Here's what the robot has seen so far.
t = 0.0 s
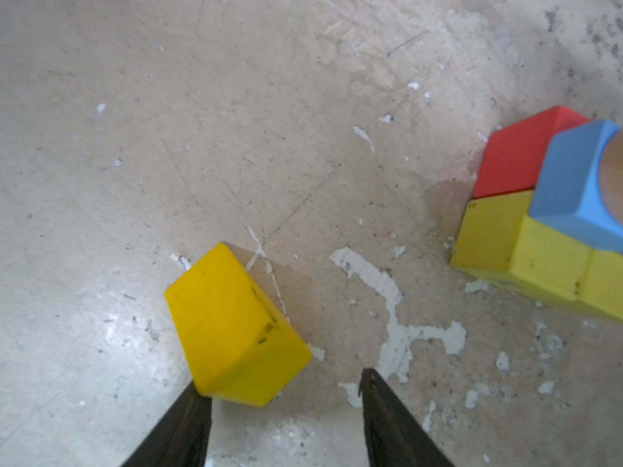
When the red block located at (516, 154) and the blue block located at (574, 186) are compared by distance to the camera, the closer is the blue block.
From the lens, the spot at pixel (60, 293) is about 4 inches away.
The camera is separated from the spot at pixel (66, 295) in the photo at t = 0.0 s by 4 inches.
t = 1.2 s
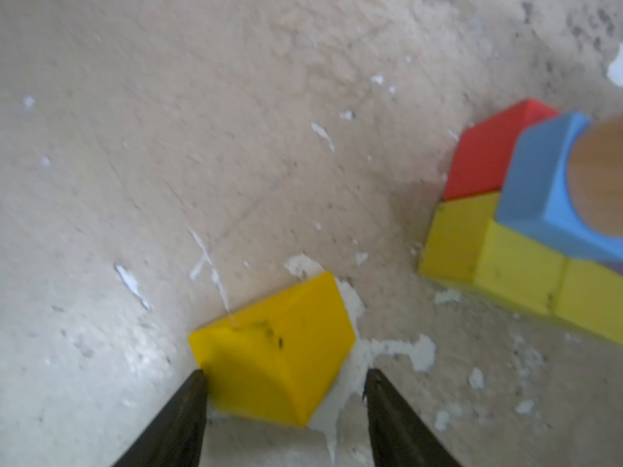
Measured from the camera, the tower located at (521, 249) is 4 inches away.
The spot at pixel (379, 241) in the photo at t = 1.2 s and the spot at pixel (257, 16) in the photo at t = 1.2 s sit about 4 inches from each other.
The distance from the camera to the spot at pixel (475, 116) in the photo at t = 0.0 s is 5 inches.
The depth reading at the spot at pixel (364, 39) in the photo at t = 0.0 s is 5 inches.
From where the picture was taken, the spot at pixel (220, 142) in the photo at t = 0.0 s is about 4 inches away.
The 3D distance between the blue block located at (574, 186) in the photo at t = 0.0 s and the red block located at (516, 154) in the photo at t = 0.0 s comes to 1 inch.
